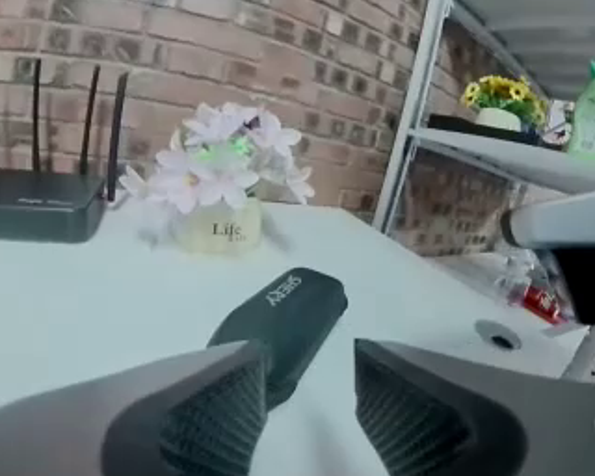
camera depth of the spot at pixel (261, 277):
34 cm
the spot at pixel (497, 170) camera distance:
92 cm
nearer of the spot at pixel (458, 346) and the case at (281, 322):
the case at (281, 322)
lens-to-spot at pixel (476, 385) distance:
6 cm
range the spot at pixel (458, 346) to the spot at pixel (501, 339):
8 cm
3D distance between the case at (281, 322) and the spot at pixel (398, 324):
17 cm
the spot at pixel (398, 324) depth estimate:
30 cm
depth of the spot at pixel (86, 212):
30 cm
